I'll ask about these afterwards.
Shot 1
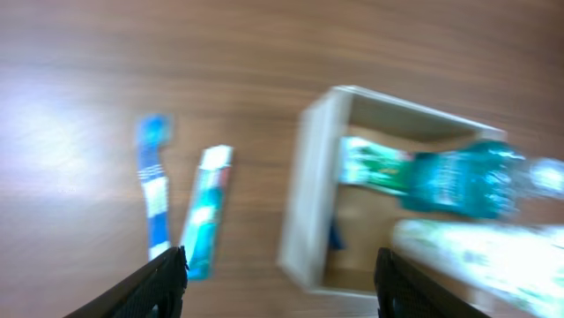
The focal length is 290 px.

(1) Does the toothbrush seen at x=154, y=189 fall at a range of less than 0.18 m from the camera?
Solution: No
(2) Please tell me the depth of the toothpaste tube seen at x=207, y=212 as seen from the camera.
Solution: 0.316 m
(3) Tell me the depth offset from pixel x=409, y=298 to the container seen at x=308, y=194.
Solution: 0.205 m
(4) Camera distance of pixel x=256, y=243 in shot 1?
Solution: 0.334 m
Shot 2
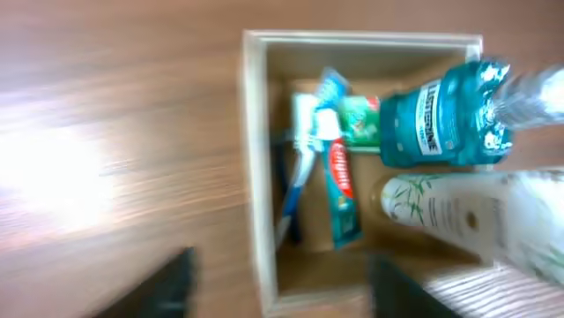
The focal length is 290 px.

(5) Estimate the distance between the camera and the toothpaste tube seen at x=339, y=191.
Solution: 0.279 m
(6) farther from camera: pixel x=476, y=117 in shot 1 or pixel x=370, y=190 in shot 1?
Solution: Pixel x=476, y=117 in shot 1
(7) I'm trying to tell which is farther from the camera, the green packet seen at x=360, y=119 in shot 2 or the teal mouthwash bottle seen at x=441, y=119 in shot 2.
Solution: The green packet
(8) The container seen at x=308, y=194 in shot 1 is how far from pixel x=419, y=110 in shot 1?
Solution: 0.141 m
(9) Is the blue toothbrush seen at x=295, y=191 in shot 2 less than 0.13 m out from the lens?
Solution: No
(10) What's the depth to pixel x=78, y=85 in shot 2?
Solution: 0.268 m
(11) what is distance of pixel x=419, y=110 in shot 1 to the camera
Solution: 0.289 m
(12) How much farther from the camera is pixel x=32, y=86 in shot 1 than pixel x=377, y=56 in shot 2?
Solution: 0.049 m
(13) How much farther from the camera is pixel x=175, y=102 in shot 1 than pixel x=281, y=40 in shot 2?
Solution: 0.127 m
